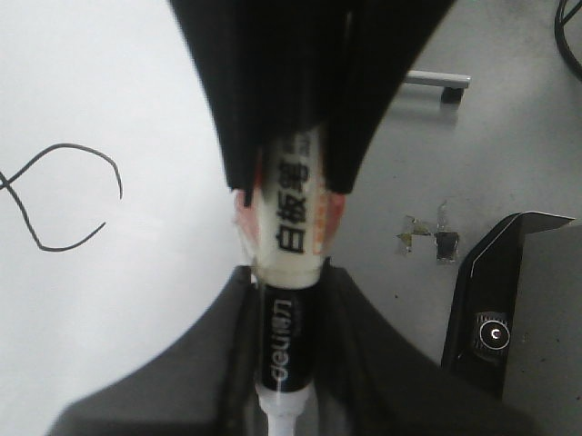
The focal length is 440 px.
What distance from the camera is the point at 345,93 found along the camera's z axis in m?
0.08

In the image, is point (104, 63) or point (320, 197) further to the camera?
point (104, 63)

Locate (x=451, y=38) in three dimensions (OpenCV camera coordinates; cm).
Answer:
(47.5, -47.5, 133.8)

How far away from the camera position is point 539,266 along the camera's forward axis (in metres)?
0.74

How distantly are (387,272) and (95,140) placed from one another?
86.9cm

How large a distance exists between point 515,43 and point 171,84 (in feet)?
4.05

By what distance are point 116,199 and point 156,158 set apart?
42 millimetres

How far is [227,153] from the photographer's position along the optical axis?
9.1cm

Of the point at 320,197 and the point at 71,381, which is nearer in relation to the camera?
the point at 320,197

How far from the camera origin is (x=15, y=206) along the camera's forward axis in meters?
0.27

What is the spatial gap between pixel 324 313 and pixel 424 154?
1135 mm

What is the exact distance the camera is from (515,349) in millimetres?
756

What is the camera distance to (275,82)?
0.08 metres

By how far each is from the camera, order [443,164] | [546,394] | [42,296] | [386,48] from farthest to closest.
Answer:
[443,164] → [546,394] → [42,296] → [386,48]

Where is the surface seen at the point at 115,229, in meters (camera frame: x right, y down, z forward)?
(-0.123, 0.022, 0.313)

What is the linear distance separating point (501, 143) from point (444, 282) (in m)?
0.40

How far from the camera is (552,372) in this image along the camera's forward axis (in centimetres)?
62.5

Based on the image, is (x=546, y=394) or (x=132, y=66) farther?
(x=546, y=394)

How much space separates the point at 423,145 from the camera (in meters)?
1.19

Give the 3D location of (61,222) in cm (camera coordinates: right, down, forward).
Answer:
(-14.9, 1.6, 29.0)

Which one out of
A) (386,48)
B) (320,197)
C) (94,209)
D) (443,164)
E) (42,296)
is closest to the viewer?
(386,48)

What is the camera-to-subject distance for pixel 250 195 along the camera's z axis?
104 millimetres
